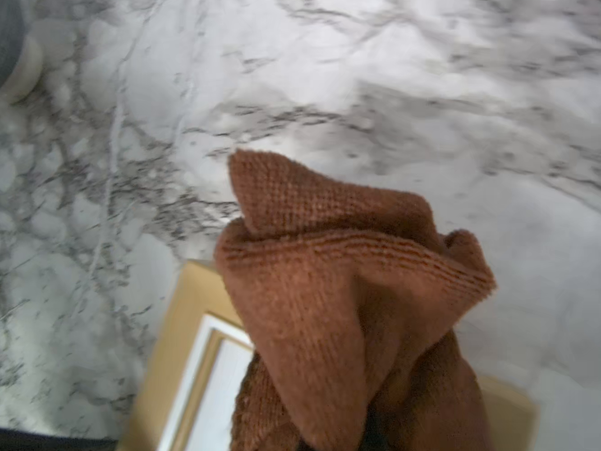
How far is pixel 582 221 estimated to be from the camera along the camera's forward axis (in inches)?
3.93

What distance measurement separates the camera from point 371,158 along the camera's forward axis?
13.7 centimetres

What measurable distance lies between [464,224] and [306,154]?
7.9cm

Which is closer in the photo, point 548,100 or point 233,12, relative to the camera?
point 548,100

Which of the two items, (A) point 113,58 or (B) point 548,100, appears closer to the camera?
(B) point 548,100

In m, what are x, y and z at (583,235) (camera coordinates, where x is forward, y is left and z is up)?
(0.099, -0.105, -0.003)

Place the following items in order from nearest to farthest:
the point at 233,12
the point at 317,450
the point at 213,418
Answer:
the point at 317,450 < the point at 213,418 < the point at 233,12

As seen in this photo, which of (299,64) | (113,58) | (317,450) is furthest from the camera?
(113,58)

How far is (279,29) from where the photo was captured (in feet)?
0.562

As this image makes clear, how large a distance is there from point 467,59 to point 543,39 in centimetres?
3.1

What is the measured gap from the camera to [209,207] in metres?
0.168

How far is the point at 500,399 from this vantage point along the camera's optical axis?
3.61 inches

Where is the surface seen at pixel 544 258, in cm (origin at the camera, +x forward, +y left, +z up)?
(10.3, -9.2, -1.2)

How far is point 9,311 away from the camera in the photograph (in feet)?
0.691

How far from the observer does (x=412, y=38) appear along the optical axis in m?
0.140

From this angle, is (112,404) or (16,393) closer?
(112,404)

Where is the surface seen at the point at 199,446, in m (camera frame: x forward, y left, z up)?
(0.134, 0.042, -0.088)

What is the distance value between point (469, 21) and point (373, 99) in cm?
5.3

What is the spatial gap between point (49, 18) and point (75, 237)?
165mm

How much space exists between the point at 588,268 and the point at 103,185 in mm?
247

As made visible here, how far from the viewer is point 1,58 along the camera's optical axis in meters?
0.213

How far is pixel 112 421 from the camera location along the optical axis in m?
0.167

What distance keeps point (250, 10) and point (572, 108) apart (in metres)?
0.170
